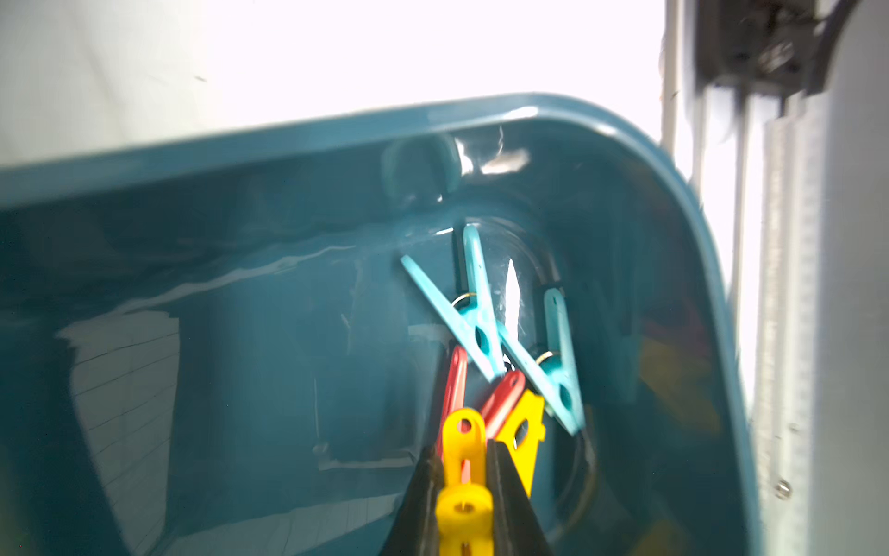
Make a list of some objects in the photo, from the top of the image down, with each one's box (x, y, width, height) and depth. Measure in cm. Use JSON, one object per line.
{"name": "teal clothespin", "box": [401, 225, 104, 157], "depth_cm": 12.2}
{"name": "teal clothespin", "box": [498, 288, 87, 148], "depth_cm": 12.7}
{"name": "red clothespin", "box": [437, 345, 31, 112], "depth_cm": 12.3}
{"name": "red clothespin", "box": [479, 370, 47, 69], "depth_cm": 12.3}

